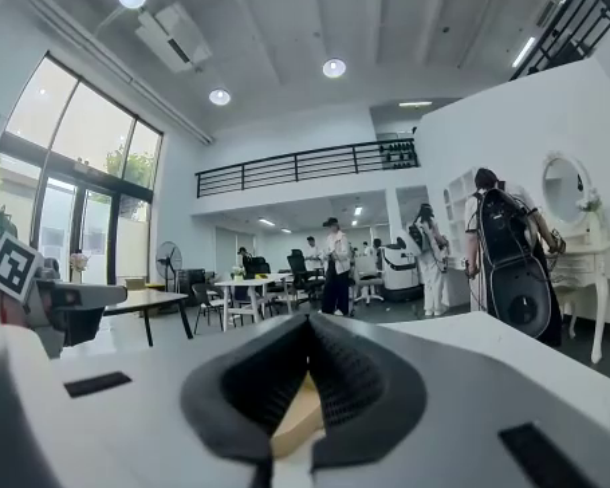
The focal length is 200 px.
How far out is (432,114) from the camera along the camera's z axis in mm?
2875

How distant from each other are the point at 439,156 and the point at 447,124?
2.064 ft

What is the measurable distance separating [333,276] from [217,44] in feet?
18.441

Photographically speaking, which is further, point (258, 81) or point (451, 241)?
point (258, 81)

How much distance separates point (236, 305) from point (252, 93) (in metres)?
5.628

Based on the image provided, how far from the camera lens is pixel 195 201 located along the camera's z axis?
202.45 inches

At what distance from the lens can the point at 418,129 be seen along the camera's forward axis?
3.548 meters

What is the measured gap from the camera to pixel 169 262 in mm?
3637

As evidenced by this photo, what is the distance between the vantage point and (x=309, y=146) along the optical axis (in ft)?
15.273

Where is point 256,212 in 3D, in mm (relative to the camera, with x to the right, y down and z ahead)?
(-1325, -846, 5412)

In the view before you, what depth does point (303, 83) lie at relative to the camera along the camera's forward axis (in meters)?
4.654

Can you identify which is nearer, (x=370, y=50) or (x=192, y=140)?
(x=370, y=50)

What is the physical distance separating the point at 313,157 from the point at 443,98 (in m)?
3.975

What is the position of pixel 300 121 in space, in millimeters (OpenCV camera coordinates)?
(-117, -3201, 4717)

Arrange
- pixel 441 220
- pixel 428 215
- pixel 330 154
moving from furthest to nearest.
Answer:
pixel 330 154 > pixel 441 220 > pixel 428 215

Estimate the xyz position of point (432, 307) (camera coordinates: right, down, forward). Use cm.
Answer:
(163.5, 86.4, 235.9)

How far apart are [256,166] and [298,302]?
345.0 centimetres

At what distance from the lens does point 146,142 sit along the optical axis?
3790mm

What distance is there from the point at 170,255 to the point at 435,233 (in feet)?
14.975

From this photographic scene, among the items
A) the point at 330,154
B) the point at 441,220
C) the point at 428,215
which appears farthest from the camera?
the point at 330,154

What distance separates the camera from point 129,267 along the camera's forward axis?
350.0 centimetres

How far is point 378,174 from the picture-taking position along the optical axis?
4.147 meters
